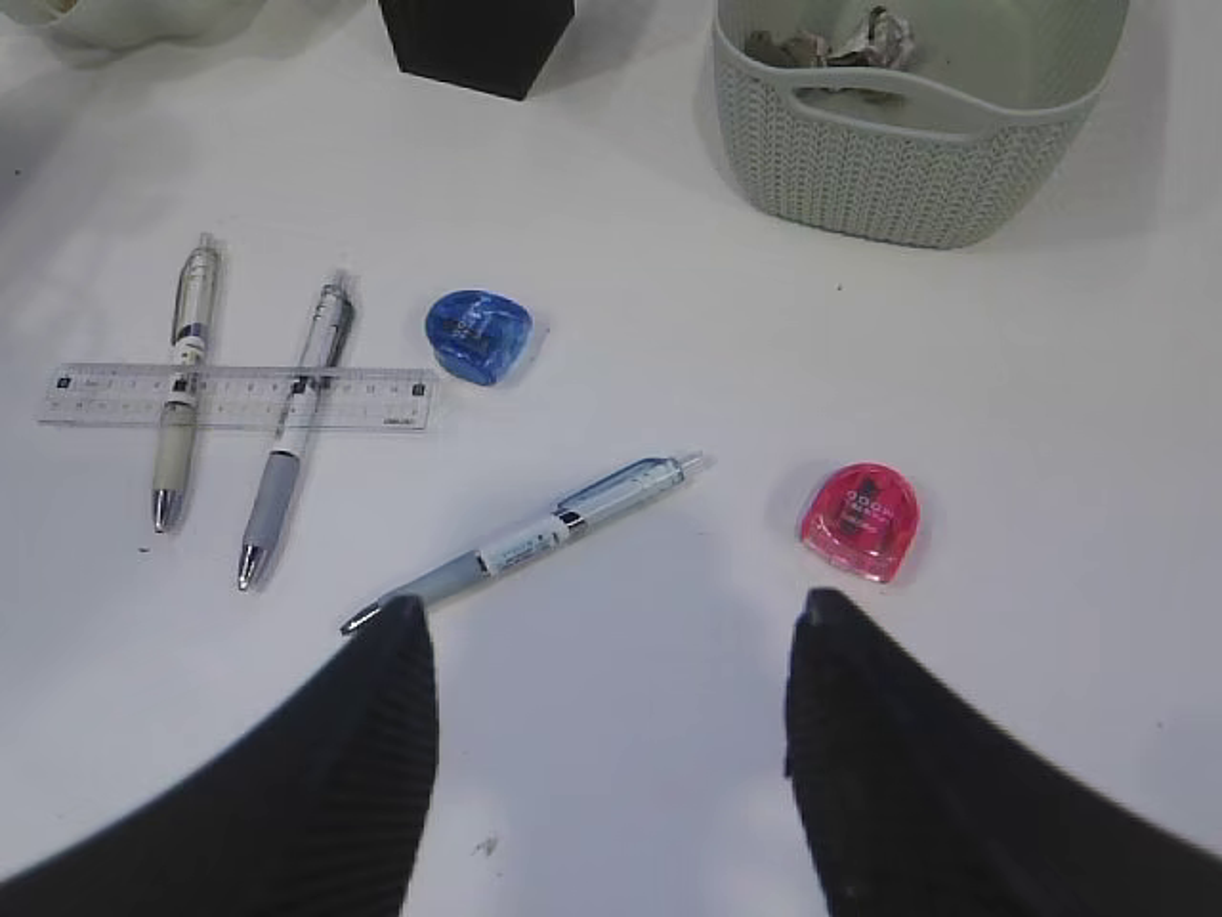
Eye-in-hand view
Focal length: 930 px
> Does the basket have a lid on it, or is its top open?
Open at the top
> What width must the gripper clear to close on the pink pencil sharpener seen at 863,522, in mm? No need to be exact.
37mm.
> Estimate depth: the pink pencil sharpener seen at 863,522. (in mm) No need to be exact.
338mm.
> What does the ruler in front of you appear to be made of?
It appears to be made of clear plastic.
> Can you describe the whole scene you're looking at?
I'm looking down at a white surface with three pens, a clear ruler and two small translucent items, one blue and one pinkish red. A grey-green woven-look basket and part of a black object are at the far side. Two dark gripper fingers reach in from the bottom of my view.
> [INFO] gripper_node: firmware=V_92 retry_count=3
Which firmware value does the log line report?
The log line reports firmware V_92.
